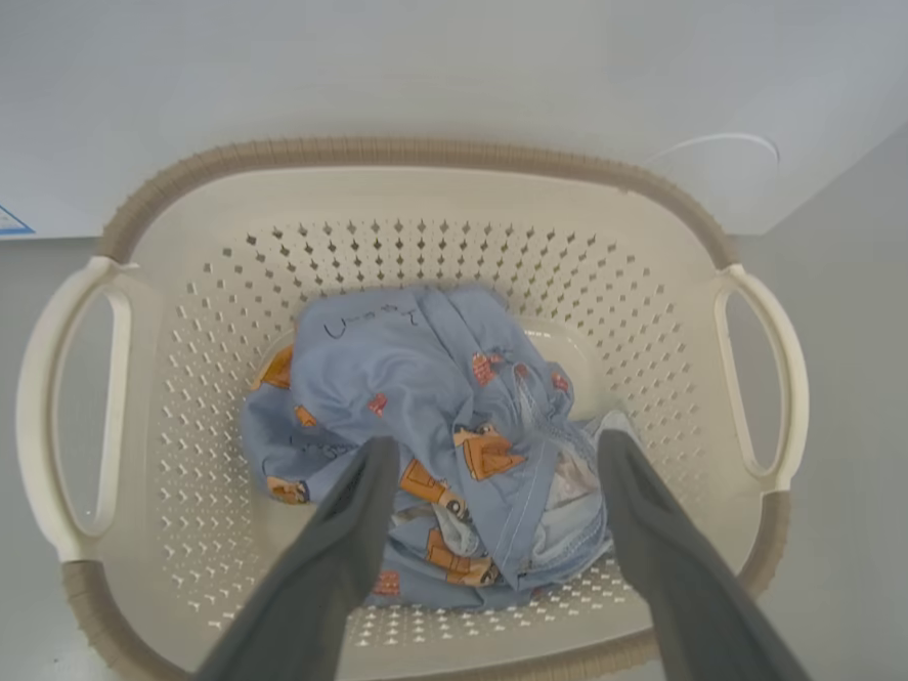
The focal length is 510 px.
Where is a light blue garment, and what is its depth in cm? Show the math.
Pixel: (419, 370)
Edge pixels: (303, 311), (554, 583)
Size in the image = √((554 − 303)² + (583 − 311)²) = 370 px
Physical size ≈ 19.6 cm
Distance = focal length × physical size ÷ size in the image = 510 × 19.6 ÷ 370 = 27.0 cm
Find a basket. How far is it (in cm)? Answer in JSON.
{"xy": [278, 223], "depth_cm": 24.0}
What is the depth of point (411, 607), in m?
0.25
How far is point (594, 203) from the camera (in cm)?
26.1
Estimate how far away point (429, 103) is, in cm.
22.3
